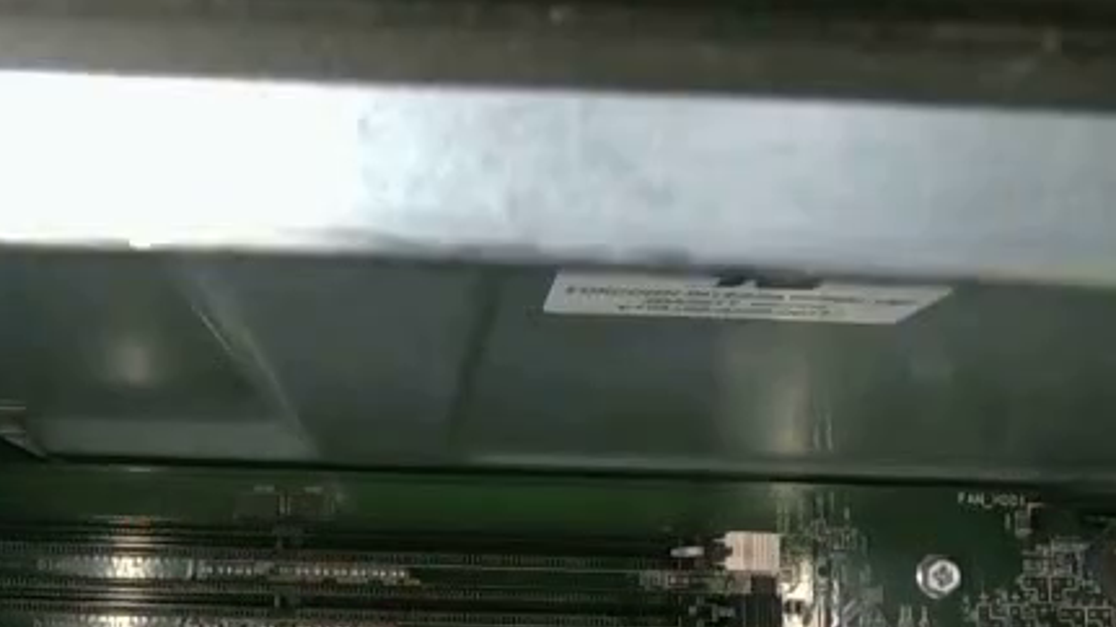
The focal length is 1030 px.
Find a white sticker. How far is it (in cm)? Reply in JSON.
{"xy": [581, 294], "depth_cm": 8.3}
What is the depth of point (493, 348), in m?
0.102
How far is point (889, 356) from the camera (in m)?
0.100
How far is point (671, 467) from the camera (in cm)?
18.3
